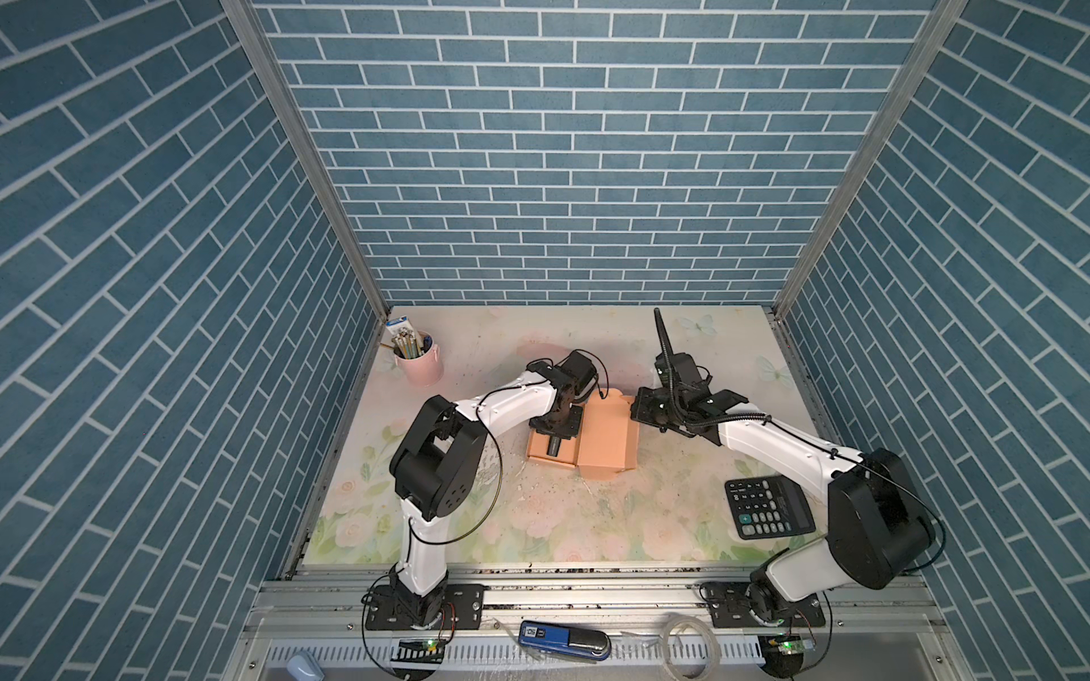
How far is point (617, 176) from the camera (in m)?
0.956
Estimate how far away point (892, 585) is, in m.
0.796
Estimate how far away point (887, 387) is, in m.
0.866
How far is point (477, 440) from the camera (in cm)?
50.0
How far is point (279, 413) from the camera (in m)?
0.821
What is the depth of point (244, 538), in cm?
73.0
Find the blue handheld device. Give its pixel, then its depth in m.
(536, 635), 0.692 m
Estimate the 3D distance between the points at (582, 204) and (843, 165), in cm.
59.3
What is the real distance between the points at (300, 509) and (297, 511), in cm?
0.9
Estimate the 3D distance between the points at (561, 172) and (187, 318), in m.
0.730
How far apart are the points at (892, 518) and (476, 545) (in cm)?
67.7
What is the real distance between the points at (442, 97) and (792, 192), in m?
0.812
